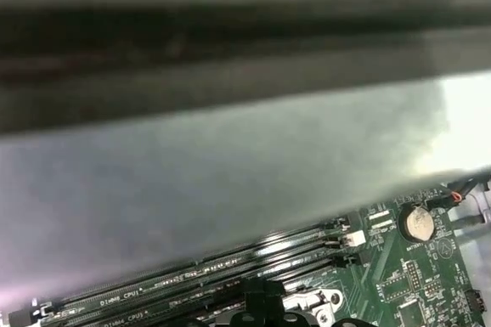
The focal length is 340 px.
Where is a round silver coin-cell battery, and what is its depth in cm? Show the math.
Location: (417, 223)
Edge pixels: (419, 206), (419, 240)
Size in pixels = 240 − 206 = 34 px
Actual size ≈ 2.0 cm
Distance = focal length × actual size / size in pixels = 340 × 2.0 / 34 = 20.0 cm
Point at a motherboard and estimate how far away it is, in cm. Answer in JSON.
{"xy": [396, 290], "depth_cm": 19.4}
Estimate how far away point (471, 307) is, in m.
0.206
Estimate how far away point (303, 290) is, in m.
0.175
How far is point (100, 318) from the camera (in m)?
0.144
